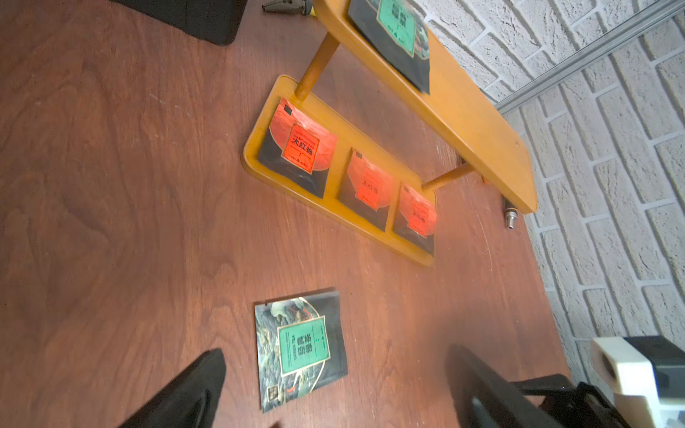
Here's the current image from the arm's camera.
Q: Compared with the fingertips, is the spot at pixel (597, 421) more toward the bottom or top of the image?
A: The spot at pixel (597, 421) is nearer the bottom of the image than the fingertips.
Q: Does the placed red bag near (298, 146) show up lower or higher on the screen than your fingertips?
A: The placed red bag near (298, 146) is higher in the image.
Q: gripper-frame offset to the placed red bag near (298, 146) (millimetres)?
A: Approximately 44 mm to the left, 35 mm up and 216 mm forward.
